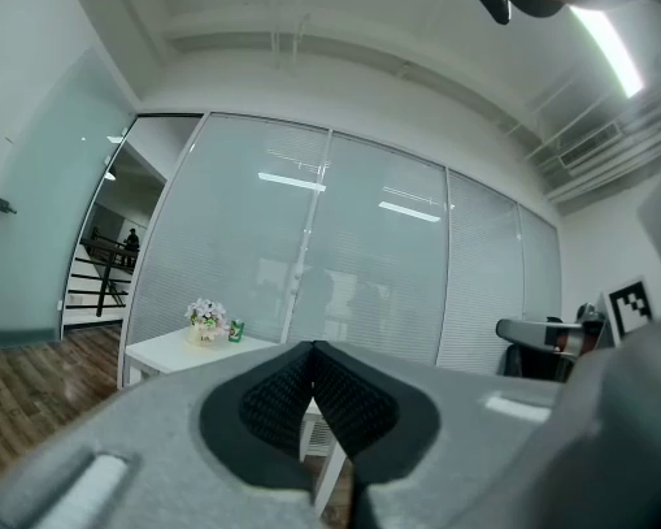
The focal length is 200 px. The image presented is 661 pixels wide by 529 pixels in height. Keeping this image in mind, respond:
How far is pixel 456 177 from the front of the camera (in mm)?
1562

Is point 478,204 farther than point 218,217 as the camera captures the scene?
Yes

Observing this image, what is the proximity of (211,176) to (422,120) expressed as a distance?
2039 mm

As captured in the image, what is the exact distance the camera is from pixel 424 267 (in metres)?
1.371

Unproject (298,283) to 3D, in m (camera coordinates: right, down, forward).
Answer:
(-0.198, 0.121, 1.189)

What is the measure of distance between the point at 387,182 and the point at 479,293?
118.6 centimetres

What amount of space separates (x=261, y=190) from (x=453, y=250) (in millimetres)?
1524

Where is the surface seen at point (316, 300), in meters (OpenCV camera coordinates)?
(-0.087, 0.227, 1.207)

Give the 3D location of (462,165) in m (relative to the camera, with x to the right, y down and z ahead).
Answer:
(1.325, -0.942, 1.609)

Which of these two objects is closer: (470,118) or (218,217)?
(218,217)

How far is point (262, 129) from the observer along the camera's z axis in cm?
129.7

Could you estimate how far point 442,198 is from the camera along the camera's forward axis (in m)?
1.492

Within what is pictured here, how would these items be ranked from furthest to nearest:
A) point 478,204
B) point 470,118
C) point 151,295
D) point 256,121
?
point 470,118
point 478,204
point 256,121
point 151,295

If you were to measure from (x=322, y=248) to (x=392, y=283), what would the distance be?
0.531 meters

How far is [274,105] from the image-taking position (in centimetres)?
133.8

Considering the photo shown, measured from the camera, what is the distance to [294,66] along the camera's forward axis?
56.69 inches

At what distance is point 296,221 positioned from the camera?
1.253 m

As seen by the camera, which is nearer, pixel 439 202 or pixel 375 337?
pixel 375 337

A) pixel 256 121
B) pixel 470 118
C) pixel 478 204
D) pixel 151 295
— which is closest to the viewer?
pixel 151 295

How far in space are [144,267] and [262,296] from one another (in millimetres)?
883

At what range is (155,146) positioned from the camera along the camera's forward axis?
1357 mm

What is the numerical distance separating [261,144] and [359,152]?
76.8 cm

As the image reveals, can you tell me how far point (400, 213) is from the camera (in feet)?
4.569
